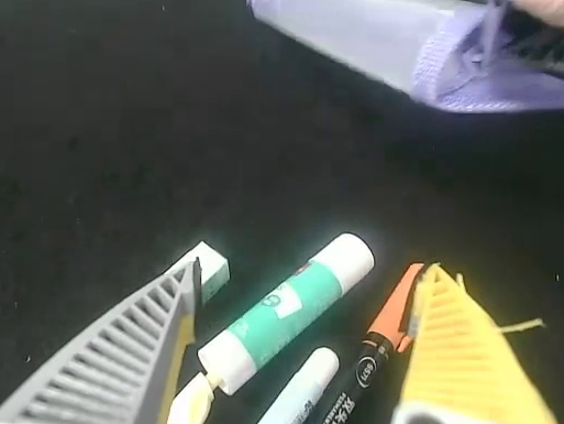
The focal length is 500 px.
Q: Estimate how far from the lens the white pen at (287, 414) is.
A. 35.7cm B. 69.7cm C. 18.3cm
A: C. 18.3cm
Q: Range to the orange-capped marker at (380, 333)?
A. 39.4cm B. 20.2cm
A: B. 20.2cm
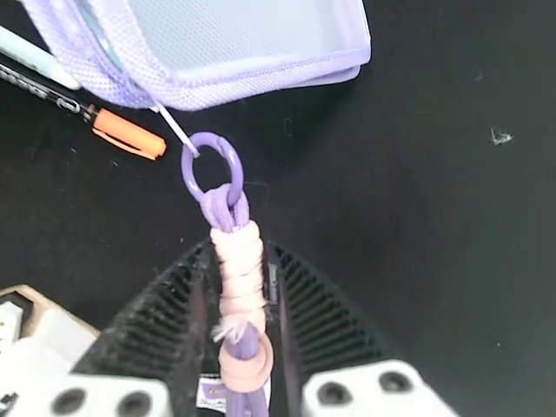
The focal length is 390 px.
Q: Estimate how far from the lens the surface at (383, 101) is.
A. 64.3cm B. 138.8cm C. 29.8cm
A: C. 29.8cm
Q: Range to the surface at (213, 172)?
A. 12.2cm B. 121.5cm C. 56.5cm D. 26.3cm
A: D. 26.3cm
